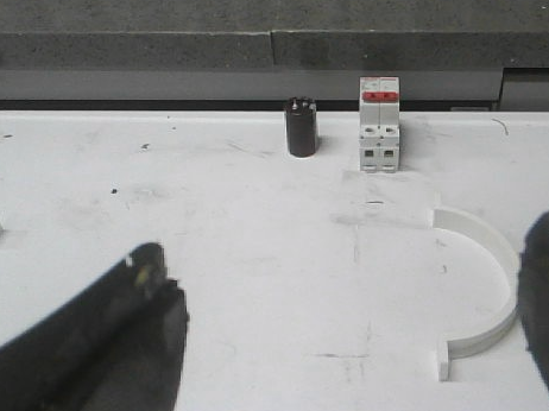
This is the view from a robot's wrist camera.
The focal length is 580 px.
| distance camera to the breaker | 511 mm |
| the breaker side relative to gripper (left/right) | right |
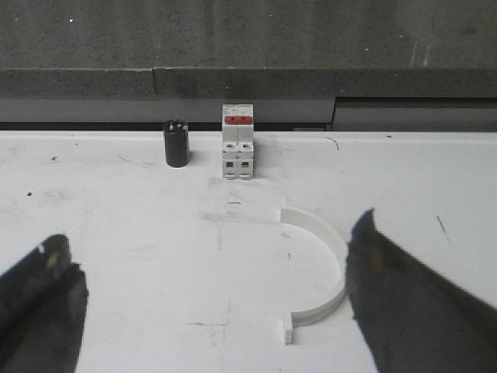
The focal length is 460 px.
| distance camera to the breaker | 507 mm |
| the breaker side relative to gripper (left/right) | right |
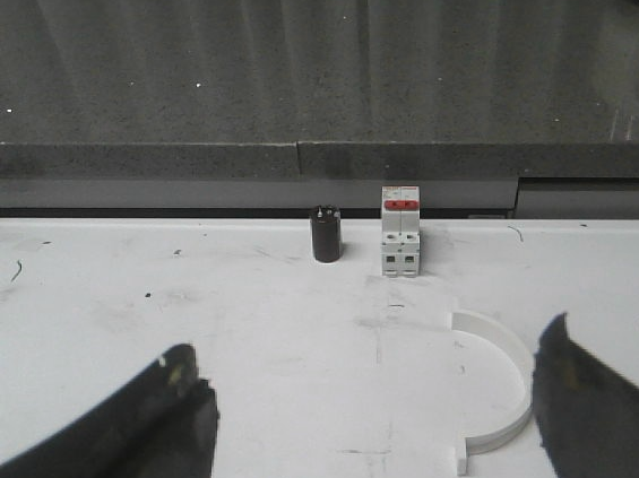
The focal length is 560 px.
| distance camera to the breaker | 510 mm |
| the breaker side relative to gripper (left/right) | right |
